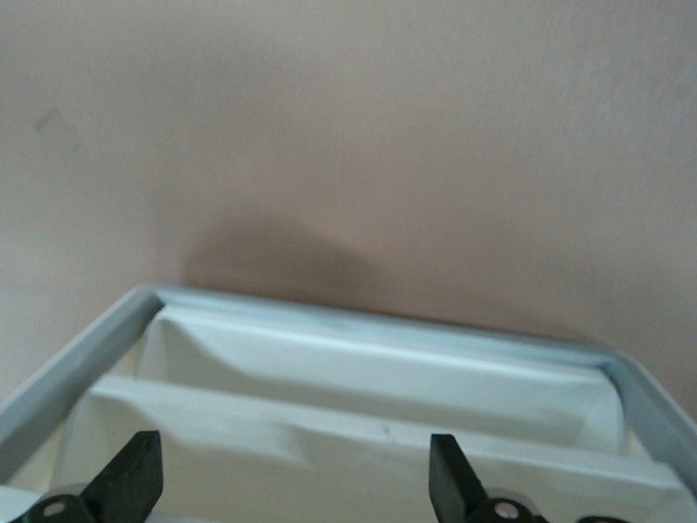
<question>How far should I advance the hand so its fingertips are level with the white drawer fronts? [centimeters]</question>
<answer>9.7</answer>
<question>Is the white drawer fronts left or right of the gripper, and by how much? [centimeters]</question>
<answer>right 2.9</answer>
